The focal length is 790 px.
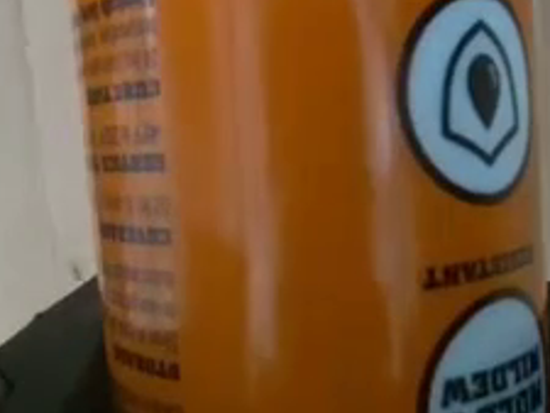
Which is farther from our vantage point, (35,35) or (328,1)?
(35,35)

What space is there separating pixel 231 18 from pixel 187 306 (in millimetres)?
25

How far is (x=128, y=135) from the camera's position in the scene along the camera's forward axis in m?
0.072

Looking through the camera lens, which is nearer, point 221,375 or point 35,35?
point 221,375

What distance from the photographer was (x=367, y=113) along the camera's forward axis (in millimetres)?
66

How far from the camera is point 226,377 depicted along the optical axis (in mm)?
70

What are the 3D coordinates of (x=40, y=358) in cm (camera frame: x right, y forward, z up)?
(-2.2, 7.5, -1.4)

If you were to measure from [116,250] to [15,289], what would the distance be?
0.194 meters

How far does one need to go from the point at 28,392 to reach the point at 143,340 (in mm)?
11

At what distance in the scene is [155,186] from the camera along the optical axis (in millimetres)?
71

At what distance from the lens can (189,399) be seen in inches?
2.83

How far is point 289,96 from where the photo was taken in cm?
6.5

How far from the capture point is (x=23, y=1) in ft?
0.730

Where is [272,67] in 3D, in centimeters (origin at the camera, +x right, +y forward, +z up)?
(0.0, 6.5, 1.2)

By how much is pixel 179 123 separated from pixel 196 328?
0.018 metres

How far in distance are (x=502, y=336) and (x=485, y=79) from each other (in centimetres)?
2.3

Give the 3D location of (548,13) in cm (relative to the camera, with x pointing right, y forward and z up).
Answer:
(5.8, 17.0, 4.2)

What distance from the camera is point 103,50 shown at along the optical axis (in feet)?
0.240

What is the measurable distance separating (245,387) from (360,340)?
0.011 metres

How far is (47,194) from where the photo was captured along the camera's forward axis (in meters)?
0.240
